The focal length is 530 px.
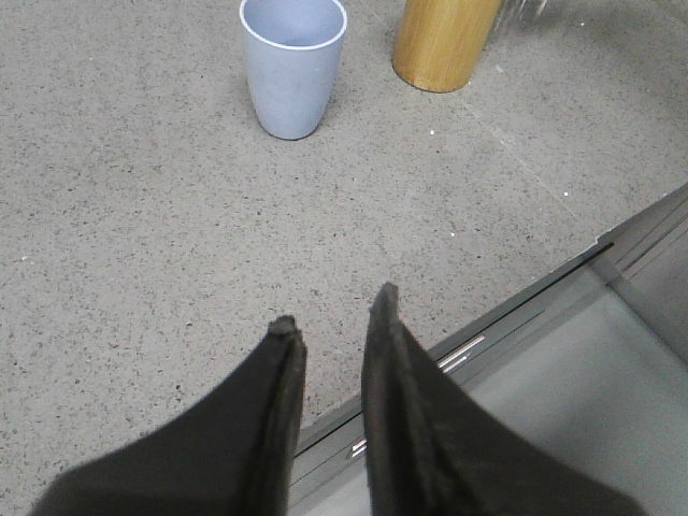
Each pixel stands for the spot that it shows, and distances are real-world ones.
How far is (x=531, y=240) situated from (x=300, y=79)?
0.736 feet

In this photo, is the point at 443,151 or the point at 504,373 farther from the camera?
the point at 504,373

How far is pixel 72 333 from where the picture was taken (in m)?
0.34

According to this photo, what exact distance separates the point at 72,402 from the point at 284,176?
221 mm

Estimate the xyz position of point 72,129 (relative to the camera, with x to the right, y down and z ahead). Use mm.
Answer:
(-225, -86, 439)

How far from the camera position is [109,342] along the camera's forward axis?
0.34 meters

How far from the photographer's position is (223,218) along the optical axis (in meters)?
0.41

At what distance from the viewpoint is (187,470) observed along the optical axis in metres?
0.06

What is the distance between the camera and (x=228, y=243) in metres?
0.40

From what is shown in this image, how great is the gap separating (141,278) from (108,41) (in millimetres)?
263

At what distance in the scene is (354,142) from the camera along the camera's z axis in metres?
0.47

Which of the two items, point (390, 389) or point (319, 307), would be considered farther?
point (319, 307)

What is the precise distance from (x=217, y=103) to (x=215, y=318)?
0.687 feet

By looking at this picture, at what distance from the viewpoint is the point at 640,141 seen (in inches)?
20.18

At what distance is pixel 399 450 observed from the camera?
0.09 m

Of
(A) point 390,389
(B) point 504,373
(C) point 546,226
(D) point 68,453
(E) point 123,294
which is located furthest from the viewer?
(B) point 504,373

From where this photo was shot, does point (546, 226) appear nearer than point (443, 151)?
Yes

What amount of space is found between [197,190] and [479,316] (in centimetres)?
23.8

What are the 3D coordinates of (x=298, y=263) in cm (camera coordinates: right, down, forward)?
(-3.5, 2.2, 39.3)

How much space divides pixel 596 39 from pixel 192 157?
46.6cm

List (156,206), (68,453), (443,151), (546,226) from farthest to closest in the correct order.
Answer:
(443,151) → (546,226) → (156,206) → (68,453)

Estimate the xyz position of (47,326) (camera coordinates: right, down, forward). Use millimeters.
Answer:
(-193, 60, 346)

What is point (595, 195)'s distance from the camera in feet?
1.53
